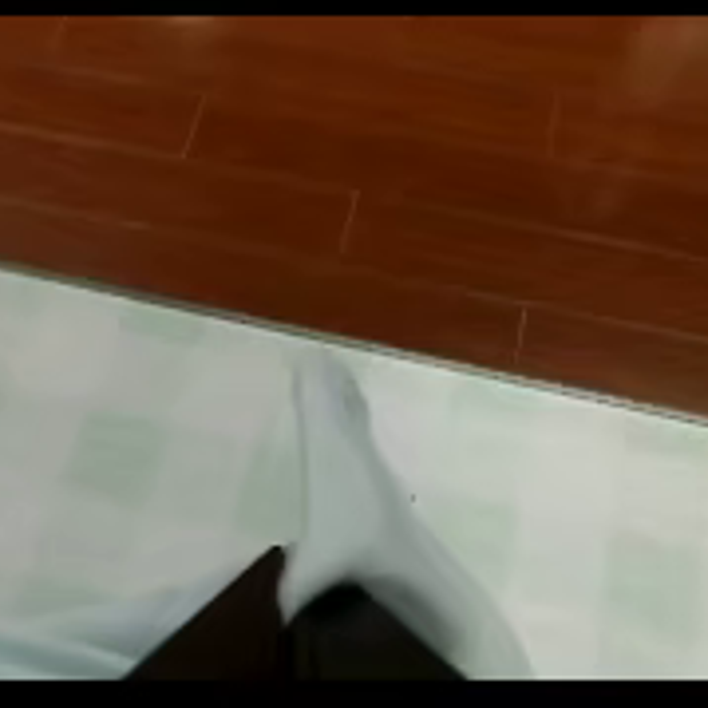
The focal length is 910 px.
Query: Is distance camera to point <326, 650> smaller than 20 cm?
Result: Yes.
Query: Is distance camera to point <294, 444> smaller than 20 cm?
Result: No.
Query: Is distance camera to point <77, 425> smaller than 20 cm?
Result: No.
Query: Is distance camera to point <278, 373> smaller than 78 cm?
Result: Yes.
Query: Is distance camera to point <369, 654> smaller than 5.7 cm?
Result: No.
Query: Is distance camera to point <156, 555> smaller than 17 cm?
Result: No.
